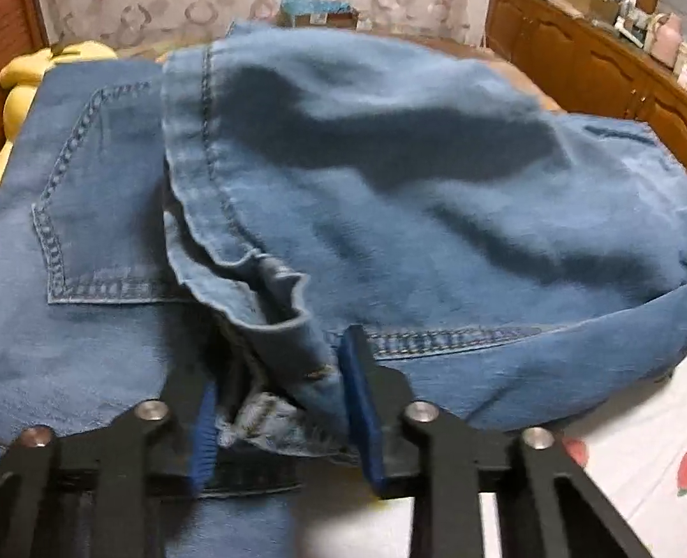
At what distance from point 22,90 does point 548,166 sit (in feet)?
2.836

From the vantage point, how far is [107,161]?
0.553 ft

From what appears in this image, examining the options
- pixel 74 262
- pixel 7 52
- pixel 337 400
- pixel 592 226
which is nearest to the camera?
pixel 337 400

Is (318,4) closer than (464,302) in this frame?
No

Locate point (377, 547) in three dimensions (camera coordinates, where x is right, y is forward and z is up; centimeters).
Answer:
(1.6, 12.0, -9.8)

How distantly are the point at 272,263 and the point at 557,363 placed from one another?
10.9 cm

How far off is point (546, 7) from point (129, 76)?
6.544 ft

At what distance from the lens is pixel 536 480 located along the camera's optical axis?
0.060 m

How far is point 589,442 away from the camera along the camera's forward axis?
15.6 centimetres

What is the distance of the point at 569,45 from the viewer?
1340mm

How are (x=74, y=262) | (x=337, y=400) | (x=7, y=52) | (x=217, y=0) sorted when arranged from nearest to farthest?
(x=337, y=400) < (x=74, y=262) < (x=7, y=52) < (x=217, y=0)

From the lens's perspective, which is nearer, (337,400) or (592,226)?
(337,400)

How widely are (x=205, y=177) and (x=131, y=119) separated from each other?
0.098 metres

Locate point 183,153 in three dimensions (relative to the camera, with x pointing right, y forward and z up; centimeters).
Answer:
(-5.5, 12.4, 4.3)

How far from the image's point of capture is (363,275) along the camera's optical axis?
13.6cm

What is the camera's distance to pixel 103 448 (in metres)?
0.059

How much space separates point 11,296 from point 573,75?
195.0 centimetres

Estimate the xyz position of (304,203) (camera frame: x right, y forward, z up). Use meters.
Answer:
(-0.014, 0.138, 0.027)

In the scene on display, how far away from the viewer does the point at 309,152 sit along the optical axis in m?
0.143

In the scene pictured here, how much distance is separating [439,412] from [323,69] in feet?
0.431

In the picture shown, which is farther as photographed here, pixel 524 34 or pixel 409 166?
pixel 524 34

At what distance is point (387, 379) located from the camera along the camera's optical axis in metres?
0.090

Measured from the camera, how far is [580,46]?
1.281 metres
